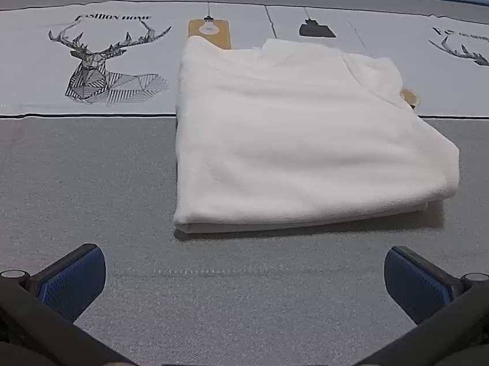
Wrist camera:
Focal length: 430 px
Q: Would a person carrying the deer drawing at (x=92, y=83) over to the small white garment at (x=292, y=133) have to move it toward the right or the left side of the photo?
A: right
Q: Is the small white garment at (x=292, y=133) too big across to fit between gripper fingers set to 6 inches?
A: yep
